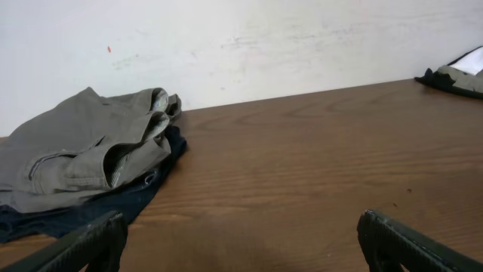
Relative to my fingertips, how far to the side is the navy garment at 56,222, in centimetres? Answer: 23.3 cm left to line up with the navy garment at 56,222.
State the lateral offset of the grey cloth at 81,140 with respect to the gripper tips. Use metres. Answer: 0.264 m left.
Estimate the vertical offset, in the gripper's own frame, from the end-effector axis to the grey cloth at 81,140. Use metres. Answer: The gripper's vertical error to the grey cloth at 81,140, expressed in its own frame, is 0.107 m down.
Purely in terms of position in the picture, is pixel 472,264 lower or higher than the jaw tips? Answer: In the picture, pixel 472,264 appears lower than the jaw tips.
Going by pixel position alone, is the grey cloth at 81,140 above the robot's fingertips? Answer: Yes.
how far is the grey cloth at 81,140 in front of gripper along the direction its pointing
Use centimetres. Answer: 28.1 cm forward.
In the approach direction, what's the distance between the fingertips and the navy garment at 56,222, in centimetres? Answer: About 15.3 cm, forward only.
